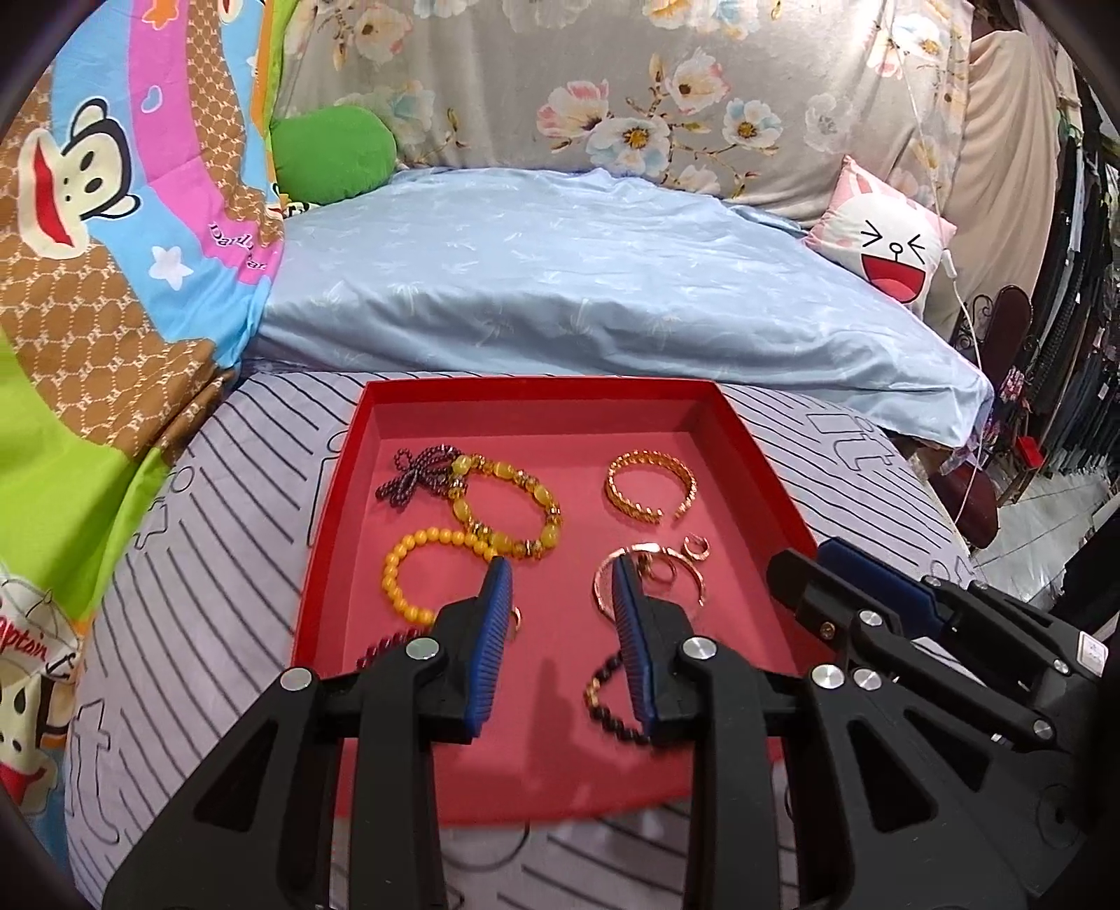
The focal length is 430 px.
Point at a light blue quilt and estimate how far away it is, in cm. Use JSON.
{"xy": [491, 269], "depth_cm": 44.1}
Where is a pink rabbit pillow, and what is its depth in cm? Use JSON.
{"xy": [873, 232], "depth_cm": 76.1}
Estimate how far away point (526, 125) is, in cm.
85.6
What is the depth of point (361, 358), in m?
0.413
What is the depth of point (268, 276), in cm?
38.5
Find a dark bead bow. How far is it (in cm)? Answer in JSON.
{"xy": [429, 469], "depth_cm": 25.8}
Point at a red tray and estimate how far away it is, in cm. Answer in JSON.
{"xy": [538, 763], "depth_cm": 15.0}
